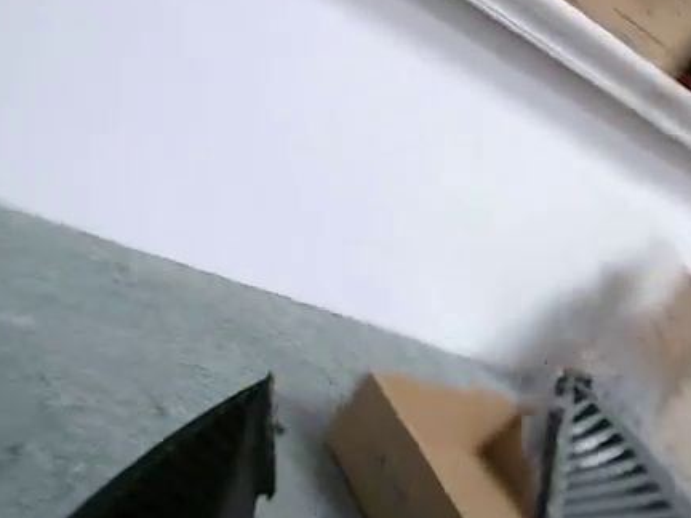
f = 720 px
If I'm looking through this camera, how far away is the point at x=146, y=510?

It's about 9.5 centimeters away.

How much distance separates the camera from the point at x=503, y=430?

Close to 48.0 centimeters.

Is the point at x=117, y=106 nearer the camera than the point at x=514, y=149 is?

yes

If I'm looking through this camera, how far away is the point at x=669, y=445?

About 61.5 centimeters.

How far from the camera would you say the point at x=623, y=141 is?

58.0 centimeters from the camera.

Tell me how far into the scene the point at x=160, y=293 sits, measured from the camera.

Its depth is about 44.2 centimeters.

